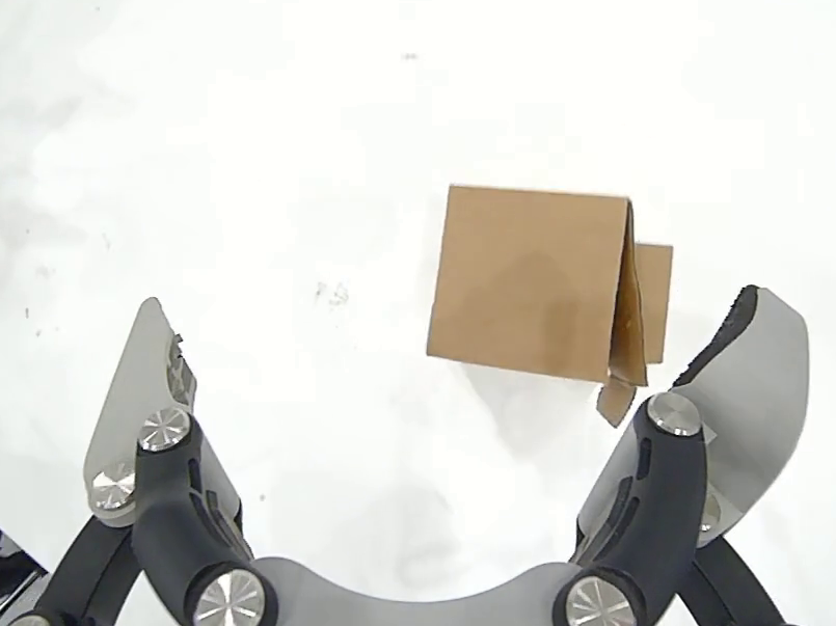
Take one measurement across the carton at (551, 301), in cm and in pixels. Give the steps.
True span ≈ 7.9 cm
Edge pixels: (541, 374), (566, 192)
Apparent span = √((566 − 541)² + (374 − 192)²) = 184 px
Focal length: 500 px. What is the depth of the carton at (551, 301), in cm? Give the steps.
Depth = focal length × true span ÷ apparent span = 500 × 7.9 ÷ 184 = 21.5 cm
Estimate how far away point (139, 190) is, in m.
0.371
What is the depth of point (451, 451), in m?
0.299
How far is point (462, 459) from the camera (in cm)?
29.7
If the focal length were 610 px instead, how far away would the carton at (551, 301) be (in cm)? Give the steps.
Depth = focal length × true span ÷ apparent span = 610 × 7.9 ÷ 184 = 26.2 cm
